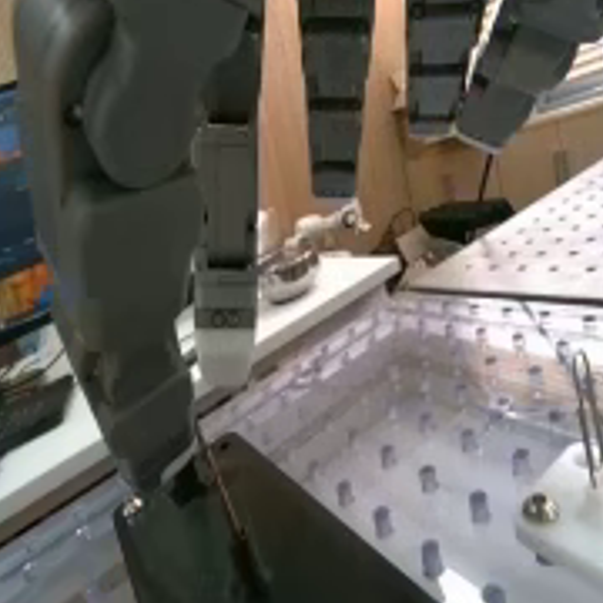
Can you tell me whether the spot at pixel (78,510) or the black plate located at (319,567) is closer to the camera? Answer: the black plate located at (319,567)
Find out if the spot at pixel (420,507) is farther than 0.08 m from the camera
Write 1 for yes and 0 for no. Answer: 1
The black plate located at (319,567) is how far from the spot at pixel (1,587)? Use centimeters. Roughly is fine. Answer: 17 cm
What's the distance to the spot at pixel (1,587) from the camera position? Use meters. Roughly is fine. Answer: 0.22 m
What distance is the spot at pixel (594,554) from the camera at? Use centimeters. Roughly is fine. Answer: 12 cm
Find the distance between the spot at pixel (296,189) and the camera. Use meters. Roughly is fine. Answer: 3.02 m
